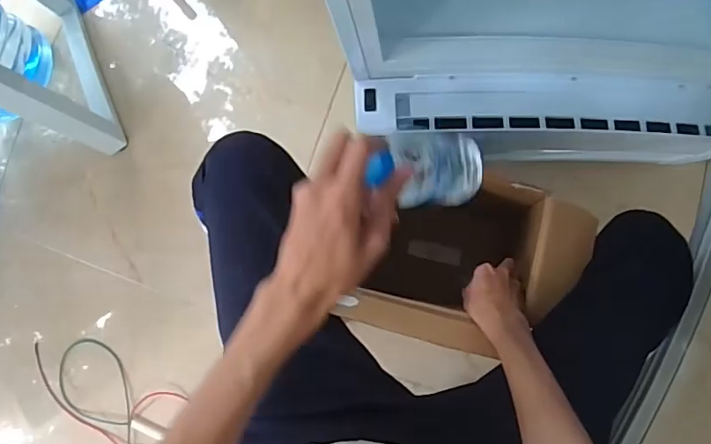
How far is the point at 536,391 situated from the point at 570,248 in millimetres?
232

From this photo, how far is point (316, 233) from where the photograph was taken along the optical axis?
392 millimetres

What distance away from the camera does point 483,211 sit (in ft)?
3.475

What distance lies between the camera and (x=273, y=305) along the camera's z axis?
40.4cm

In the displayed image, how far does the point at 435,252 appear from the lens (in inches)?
40.10

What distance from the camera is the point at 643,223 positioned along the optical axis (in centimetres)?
98.3

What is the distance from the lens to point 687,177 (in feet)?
3.606

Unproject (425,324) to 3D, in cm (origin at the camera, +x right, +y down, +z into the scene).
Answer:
(8.1, 11.8, 61.7)

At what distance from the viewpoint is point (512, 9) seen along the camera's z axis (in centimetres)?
69.4

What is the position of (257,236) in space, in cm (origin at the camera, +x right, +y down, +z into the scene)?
(-11.3, 1.6, 61.7)

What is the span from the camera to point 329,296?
40.0 centimetres

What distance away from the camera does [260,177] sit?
2.045 feet

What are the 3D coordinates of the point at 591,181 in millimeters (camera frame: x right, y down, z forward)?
(454, -89, 975)
